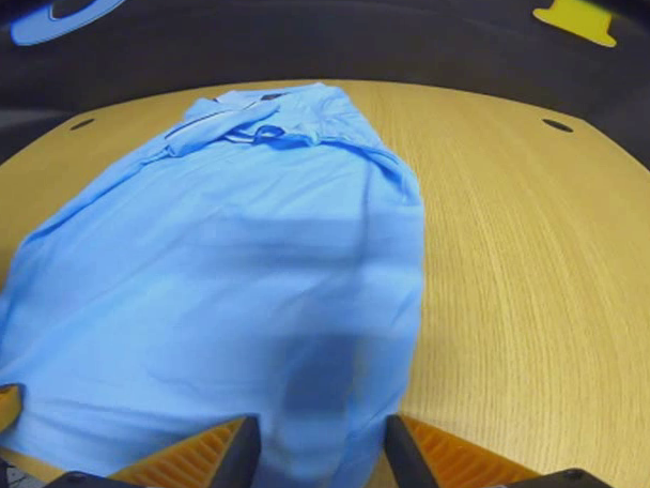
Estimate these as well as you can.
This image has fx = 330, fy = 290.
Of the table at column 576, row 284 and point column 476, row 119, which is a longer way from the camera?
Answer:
Point column 476, row 119 is further away.
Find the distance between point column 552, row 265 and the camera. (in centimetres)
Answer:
The depth is 19.9 cm.
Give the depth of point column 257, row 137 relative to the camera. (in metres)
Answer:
The camera is 0.321 m from point column 257, row 137.
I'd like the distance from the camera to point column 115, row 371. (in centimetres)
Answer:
Approximately 14.4 cm.
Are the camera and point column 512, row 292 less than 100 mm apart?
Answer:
No.
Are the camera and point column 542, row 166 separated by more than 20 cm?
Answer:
Yes.
